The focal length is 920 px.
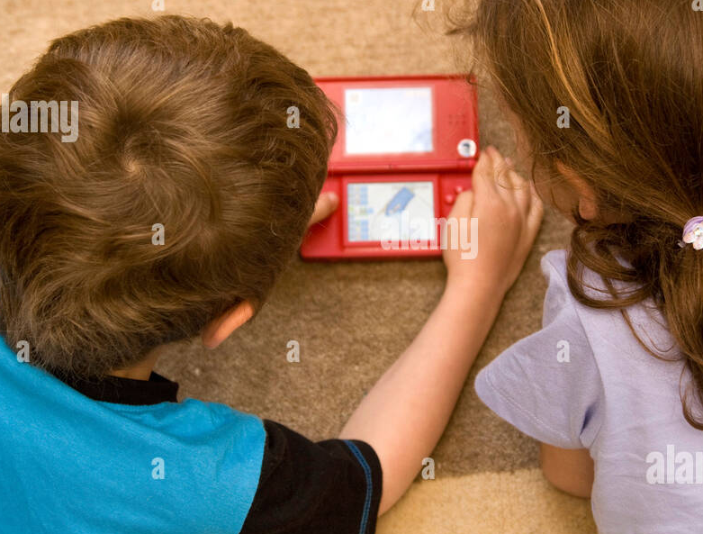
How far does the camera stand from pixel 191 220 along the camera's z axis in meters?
0.56

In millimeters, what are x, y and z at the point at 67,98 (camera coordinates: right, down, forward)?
(-170, -101, 572)

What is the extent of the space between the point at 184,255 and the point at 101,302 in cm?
6

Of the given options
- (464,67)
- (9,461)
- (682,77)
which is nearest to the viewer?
(682,77)

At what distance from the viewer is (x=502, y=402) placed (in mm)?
684

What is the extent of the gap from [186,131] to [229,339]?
1.12ft

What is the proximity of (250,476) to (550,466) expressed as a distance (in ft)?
0.92

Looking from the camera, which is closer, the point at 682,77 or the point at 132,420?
the point at 682,77

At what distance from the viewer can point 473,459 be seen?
82cm

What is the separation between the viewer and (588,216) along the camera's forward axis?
0.63 m

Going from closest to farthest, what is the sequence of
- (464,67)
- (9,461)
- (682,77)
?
(682,77) → (9,461) → (464,67)

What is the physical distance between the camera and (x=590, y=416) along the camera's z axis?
2.08ft

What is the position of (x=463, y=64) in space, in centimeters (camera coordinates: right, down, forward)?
(11, -19, 89)

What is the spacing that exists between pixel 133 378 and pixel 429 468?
0.97 feet

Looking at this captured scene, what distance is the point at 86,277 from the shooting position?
1.89 ft

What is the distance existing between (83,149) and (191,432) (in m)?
0.21

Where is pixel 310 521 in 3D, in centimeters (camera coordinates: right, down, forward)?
(-3, 19, 70)

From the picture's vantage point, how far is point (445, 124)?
0.85m

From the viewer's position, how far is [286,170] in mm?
605

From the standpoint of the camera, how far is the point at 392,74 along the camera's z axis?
904 mm

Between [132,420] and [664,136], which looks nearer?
[664,136]

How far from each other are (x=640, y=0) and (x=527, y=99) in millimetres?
91
